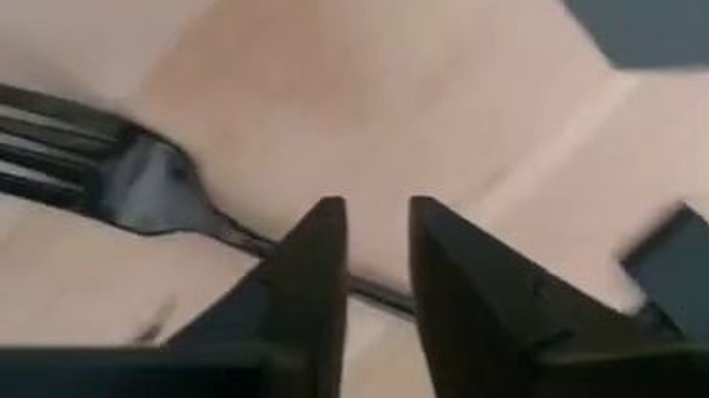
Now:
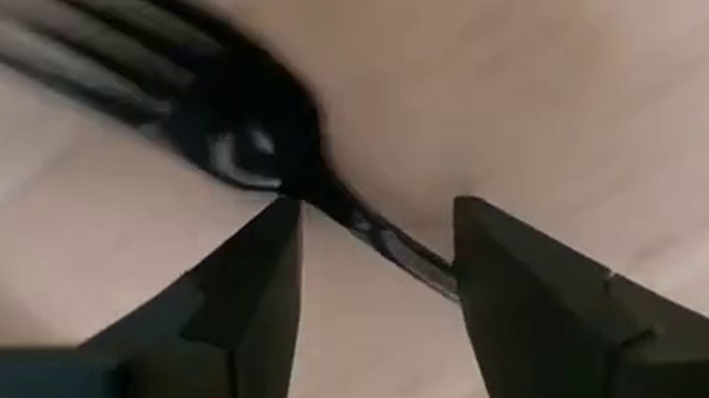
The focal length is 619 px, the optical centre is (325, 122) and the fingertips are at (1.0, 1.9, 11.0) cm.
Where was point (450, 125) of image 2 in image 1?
[291, 154]
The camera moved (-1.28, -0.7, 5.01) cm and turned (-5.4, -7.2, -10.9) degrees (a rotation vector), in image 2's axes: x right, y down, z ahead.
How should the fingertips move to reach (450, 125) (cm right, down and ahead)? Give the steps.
Same point in image 1: (291, 154)
Lens distortion: small
Without the rotation = (291, 154) rotated by (5.4, 7.2, 10.9) degrees = (369, 96)
Disparity in x = 369 - 450 = -81 px
Pixels from centre = 369 - 325 = 44 px
Depth = (focal length · move right - pixels from centre · move ahead) / disparity = (619 · (-1.28) - 44 · 5.01) / (-81) = (-792.32 - 220.44) / (-81) = -1012.76 / (-81) = 12.5 cm
Right of the camera = (x - centre x) · depth / focal length = (450 - 325) · 12.5 / 619 = 2.5 cm
Down from the camera = (y - centre y) · depth / focal length = (125 - 122) · 12.5 / 619 = 0.1 cm
From the fingertips = (right, down, depth) - fingertips = (2.5, 0.1, 12.5) - (1.0, 1.9, 11.0) = (1.5, -1.8, 1.5) cm
Between the fingers? no
